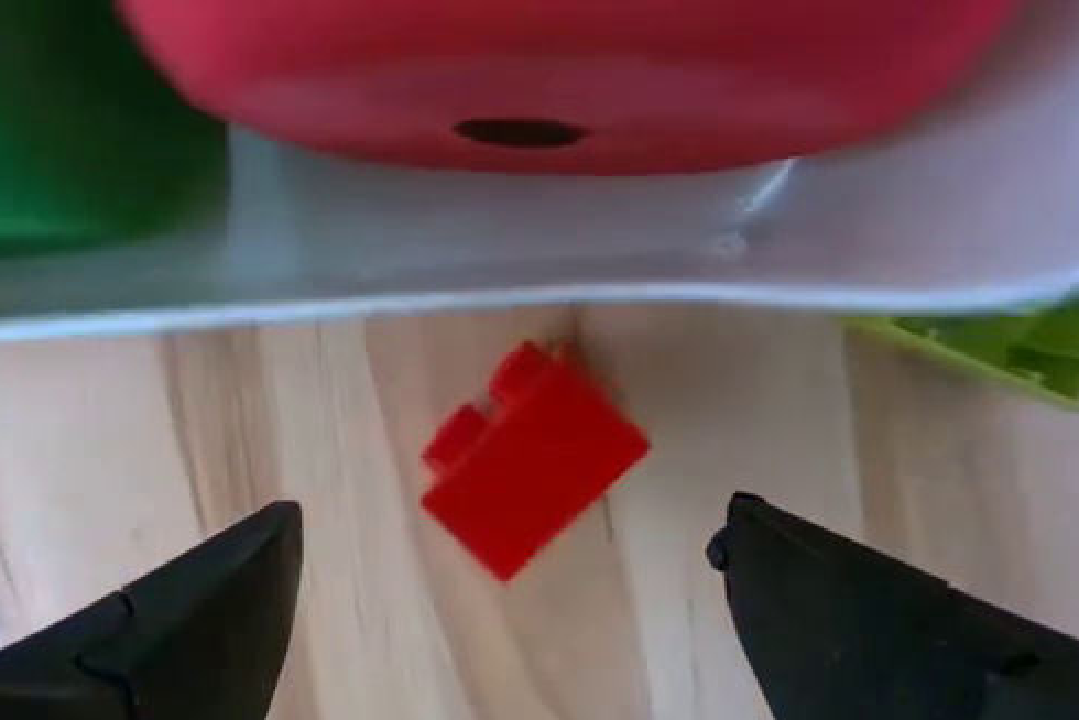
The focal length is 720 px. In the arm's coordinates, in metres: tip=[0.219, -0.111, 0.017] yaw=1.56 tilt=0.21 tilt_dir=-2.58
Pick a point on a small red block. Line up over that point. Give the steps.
Small red block: pixel (538, 454)
Spot straight below the gripper: (508, 519)
Offset right in the image ~ 0.004 m
Offset up in the image ~ 0.011 m
Image right, in the arm's axes = (cos(yaw), sin(yaw)) = (cos(1.56), sin(1.56)) = (0.011, 1.000)
Image up, in the arm's axes = (-sin(yaw), cos(yaw)) = (-1.000, 0.011)
Move = offset right * image right + offset up * image up = 0.004 * (0.011, 1.000) + 0.011 * (-1.000, 0.011) = (-0.011, 0.004) m
New position = tip + move = (0.219, -0.111) + (-0.011, 0.004) = (0.208, -0.107) m
Length of the move = sqrt((-0.011)**2 + 0.004**2) = 0.012 m
Lined up before moving (within 0.02 m)? 0.012 < 0.02, so yes
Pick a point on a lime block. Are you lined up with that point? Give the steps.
Lime block: pixel (1031, 353)
Spot straight below the gripper: (508, 519)
Offset right in the image ~ 0.080 m
Offset up in the image ~ 0.027 m
Image right, in the arm's axes = (cos(yaw), sin(yaw)) = (cos(1.56), sin(1.56)) = (0.011, 1.000)
Image up, in the arm's axes = (-sin(yaw), cos(yaw)) = (-1.000, 0.011)
Move = offset right * image right + offset up * image up = 0.080 * (0.011, 1.000) + 0.027 * (-1.000, 0.011) = (-0.026, 0.080) m
New position = tip + move = (0.219, -0.111) + (-0.026, 0.080) = (0.193, -0.031) m
Length of the move = sqrt((-0.026)**2 + 0.080**2) = 0.084 m
Lined up (within 0.02 m)? 0.084 >= 0.02, so no
